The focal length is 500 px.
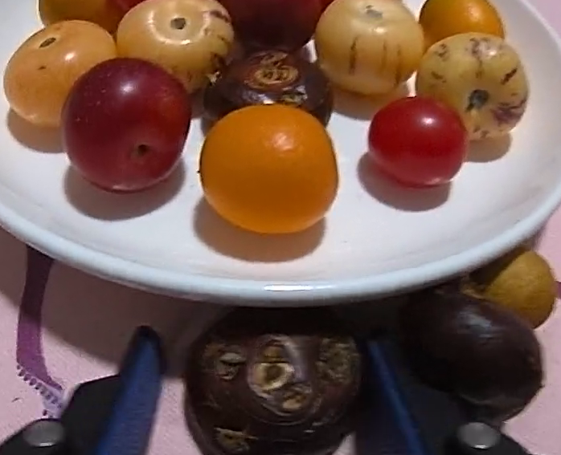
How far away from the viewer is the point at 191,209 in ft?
0.48

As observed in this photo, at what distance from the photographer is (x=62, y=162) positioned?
0.501ft

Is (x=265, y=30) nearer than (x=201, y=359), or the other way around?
(x=201, y=359)

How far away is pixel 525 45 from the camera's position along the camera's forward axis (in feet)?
0.63

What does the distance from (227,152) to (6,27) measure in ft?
0.46

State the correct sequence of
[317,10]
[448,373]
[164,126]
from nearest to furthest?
[448,373] < [164,126] < [317,10]

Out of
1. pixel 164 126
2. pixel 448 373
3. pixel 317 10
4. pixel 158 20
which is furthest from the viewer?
pixel 317 10

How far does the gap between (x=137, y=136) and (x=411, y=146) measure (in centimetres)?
7.8

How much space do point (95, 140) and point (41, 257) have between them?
0.138 feet

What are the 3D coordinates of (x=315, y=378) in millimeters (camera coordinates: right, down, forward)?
(8, 32, 101)

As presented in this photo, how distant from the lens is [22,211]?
112 millimetres

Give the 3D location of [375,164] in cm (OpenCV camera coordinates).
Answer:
(3.2, -2.1, 16.5)

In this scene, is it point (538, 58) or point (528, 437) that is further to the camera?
point (538, 58)

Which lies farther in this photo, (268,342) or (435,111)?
(435,111)

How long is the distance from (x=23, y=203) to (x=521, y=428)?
0.495 feet

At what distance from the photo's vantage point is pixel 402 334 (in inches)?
4.45

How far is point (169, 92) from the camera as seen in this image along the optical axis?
0.13m

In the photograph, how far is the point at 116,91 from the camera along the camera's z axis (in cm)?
12.2

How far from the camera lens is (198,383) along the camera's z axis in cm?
10.4

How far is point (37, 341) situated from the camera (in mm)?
124

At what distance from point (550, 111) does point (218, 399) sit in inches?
6.10

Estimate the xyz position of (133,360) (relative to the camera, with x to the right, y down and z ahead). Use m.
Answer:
(-0.033, 0.030, 0.106)
